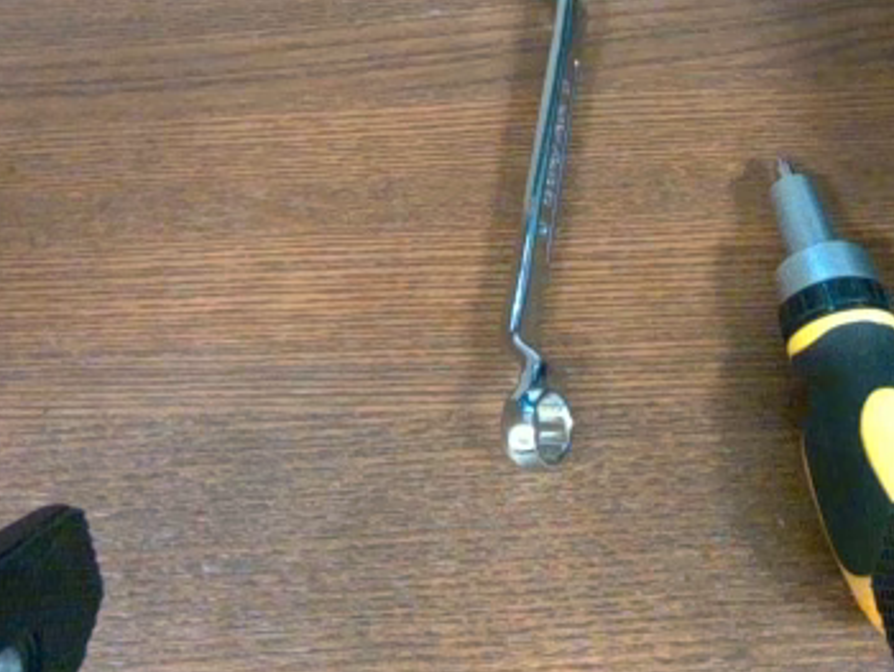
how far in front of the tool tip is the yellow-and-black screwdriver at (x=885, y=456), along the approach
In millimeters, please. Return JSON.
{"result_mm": 55}
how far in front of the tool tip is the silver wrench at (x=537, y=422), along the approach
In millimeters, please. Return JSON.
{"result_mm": 86}
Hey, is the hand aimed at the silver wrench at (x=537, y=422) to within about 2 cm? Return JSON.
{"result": false}
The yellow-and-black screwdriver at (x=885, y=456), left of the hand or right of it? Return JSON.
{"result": "right"}
